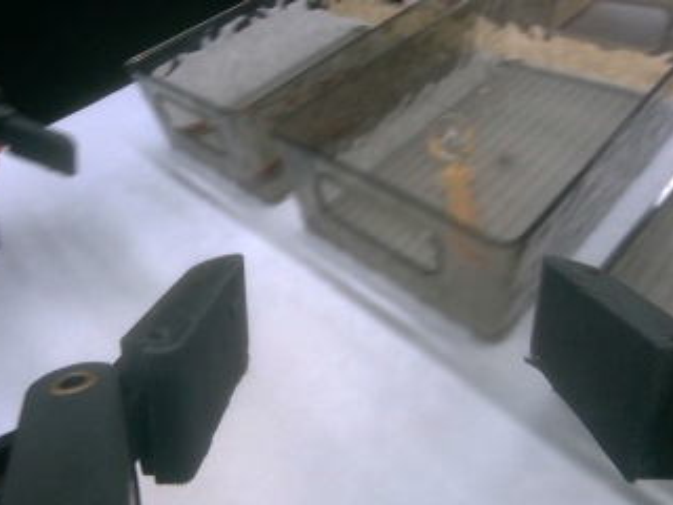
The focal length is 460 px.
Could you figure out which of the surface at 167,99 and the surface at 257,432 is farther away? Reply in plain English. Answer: The surface at 167,99 is deeper.
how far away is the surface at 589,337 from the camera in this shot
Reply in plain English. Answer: Estimated at 79 millimetres.
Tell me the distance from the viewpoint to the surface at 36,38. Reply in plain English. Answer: I'd say 524 millimetres.
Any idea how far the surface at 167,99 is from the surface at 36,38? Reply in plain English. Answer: Looks like 316 millimetres.
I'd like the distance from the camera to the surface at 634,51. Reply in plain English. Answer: It's about 329 millimetres away.
